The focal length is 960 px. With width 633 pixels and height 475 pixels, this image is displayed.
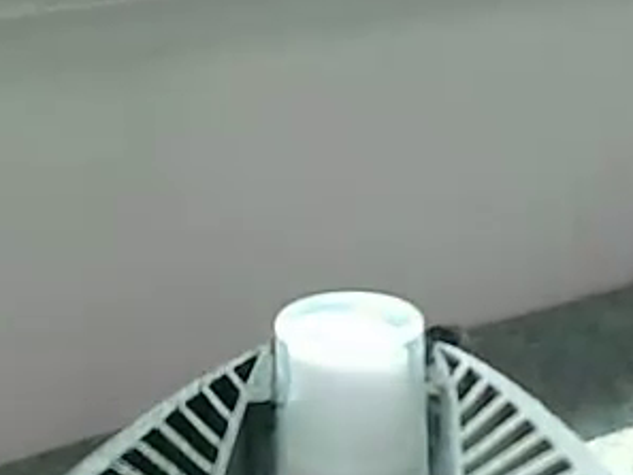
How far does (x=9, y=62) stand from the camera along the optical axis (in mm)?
417

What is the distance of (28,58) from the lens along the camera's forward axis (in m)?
0.42

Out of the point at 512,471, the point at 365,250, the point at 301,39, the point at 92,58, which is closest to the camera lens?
the point at 512,471

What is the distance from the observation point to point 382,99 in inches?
19.76

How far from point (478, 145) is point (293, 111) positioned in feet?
0.39

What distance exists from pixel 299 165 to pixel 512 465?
1.302 ft

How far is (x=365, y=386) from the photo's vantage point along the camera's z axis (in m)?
0.13

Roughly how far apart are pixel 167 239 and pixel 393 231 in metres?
0.13

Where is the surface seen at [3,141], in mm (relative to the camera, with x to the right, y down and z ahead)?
(-140, -43, 431)

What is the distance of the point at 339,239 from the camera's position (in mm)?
529

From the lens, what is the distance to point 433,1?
488mm

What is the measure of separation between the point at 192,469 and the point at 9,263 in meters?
0.37

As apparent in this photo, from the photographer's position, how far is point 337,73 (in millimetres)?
484

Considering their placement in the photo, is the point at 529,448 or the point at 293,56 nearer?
the point at 529,448

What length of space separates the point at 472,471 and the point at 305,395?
2.9cm

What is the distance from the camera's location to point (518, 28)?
51.6cm

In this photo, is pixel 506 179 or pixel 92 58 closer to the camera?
pixel 92 58

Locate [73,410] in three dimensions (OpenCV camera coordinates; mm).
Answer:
(-127, 90, 506)

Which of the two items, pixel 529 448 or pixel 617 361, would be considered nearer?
pixel 529 448

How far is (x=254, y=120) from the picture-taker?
0.48m

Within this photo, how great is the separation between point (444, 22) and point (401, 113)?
5.2cm

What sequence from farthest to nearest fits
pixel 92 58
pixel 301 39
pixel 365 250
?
pixel 365 250, pixel 301 39, pixel 92 58

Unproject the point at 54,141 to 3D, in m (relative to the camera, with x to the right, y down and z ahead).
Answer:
(-0.120, -0.044, 0.440)
